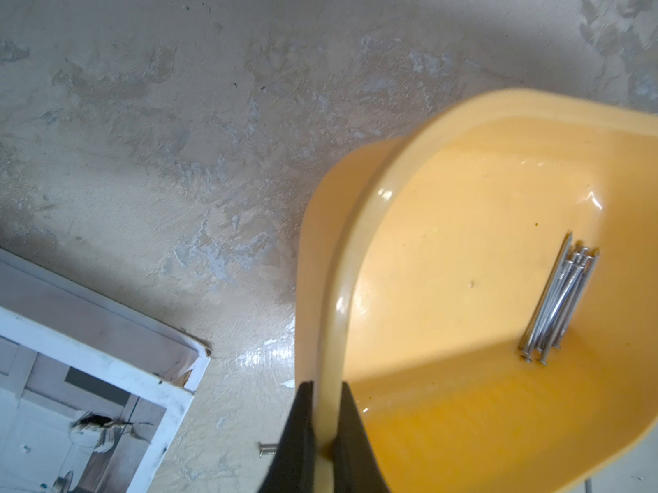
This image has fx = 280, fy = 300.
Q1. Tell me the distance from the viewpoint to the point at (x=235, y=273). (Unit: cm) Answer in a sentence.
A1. The estimated depth of the point at (x=235, y=273) from the camera is 19.0cm.

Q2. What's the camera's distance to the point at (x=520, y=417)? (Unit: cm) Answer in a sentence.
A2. The range from the camera to the point at (x=520, y=417) is 17.7cm.

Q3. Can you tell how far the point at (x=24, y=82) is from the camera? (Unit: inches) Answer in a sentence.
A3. The range from the camera to the point at (x=24, y=82) is 6.2in.

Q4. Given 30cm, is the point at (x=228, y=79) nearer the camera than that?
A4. yep

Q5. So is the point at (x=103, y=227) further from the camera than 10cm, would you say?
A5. yep

